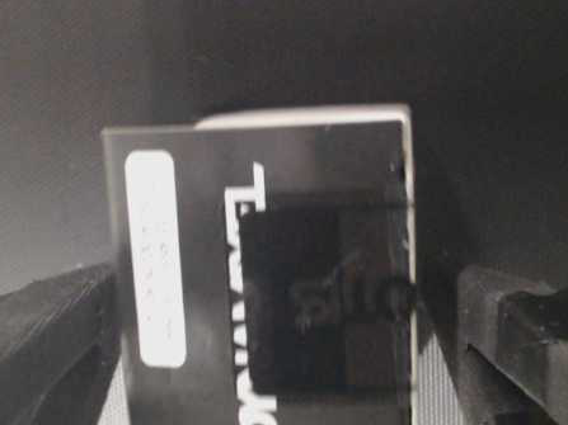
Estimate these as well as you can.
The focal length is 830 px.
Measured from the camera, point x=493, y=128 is 174mm away.
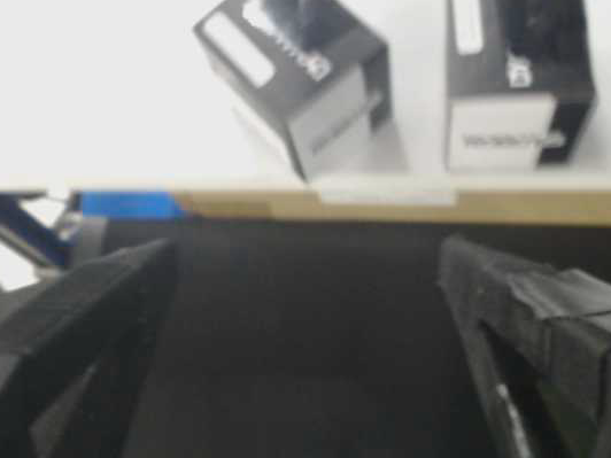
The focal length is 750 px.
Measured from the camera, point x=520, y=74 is 254mm away.
